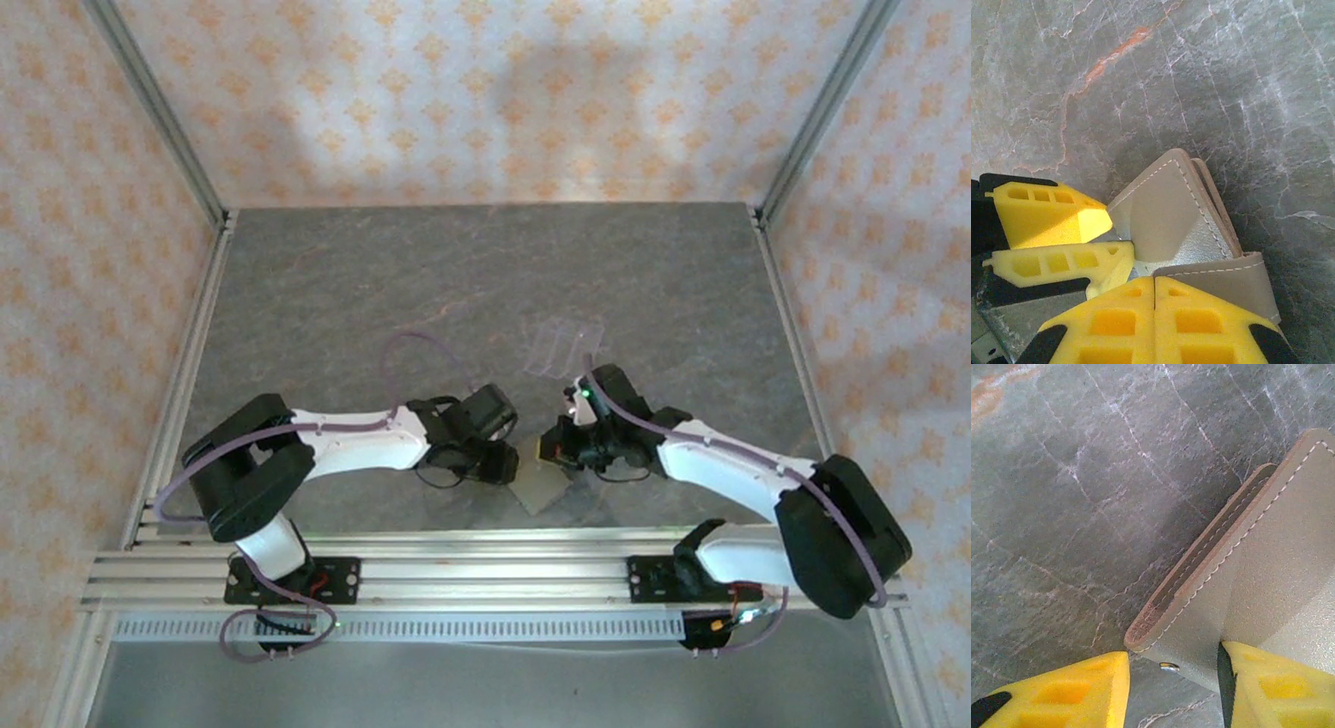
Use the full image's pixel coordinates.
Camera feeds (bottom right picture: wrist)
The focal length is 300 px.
**Question:** Estimate the vertical offset, in the gripper frame, from the end-effector axis to the card holder @ (1287, 553). Answer in millimetres. Just the number. Use signs: + is up.
**Answer:** 34

**Question:** How far ahead, along the approach direction, is the card holder @ (1287, 553) from the gripper fingers (millimetres)? Just the number.
**Answer:** 6

**Question:** Which way must you shift to be aligned with the card holder @ (1287, 553): left or right?
**Answer:** right

